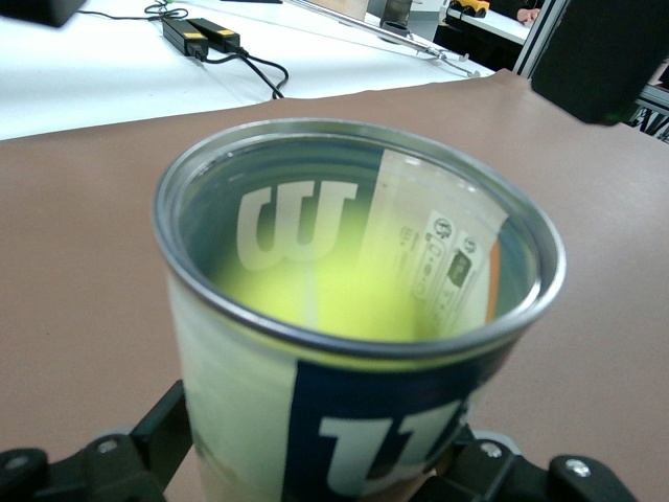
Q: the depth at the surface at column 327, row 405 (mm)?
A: The depth of the surface at column 327, row 405 is 79mm.
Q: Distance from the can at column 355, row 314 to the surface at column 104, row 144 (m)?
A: The direct distance between the surface at column 104, row 144 and the can at column 355, row 314 works out to 0.406m.
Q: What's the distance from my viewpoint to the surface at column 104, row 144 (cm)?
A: From the lens, the surface at column 104, row 144 is about 43.8cm away.
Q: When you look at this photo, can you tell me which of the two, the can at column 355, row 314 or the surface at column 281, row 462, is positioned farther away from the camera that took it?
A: Between the can at column 355, row 314 and the surface at column 281, row 462, the greater distance from the camera belongs to the can at column 355, row 314.
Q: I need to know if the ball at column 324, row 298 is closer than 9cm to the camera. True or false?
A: false
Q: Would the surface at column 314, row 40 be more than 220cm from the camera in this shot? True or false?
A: false
